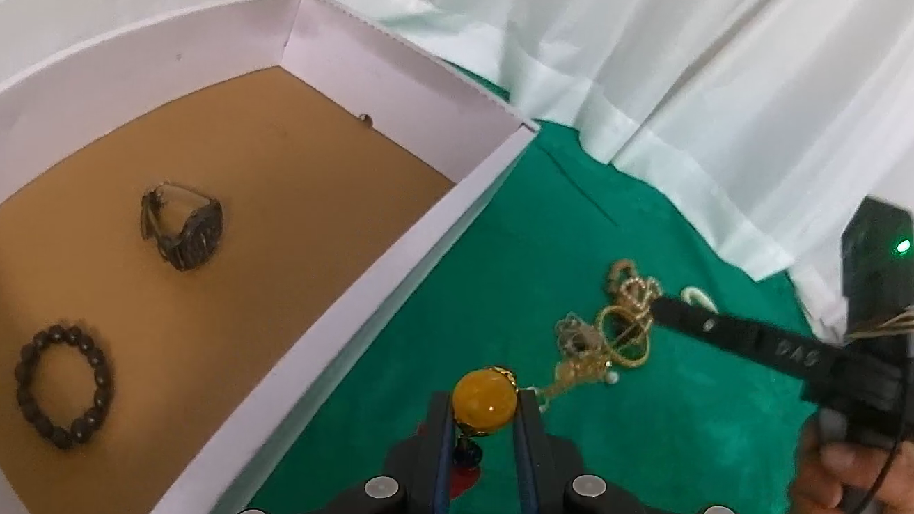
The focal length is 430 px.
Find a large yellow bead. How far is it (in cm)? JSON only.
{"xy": [485, 397], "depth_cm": 11.2}
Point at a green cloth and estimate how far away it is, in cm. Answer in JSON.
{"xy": [694, 428], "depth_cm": 40.0}
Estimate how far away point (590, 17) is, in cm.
49.8
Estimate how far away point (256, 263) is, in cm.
26.3
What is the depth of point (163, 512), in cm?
9.3
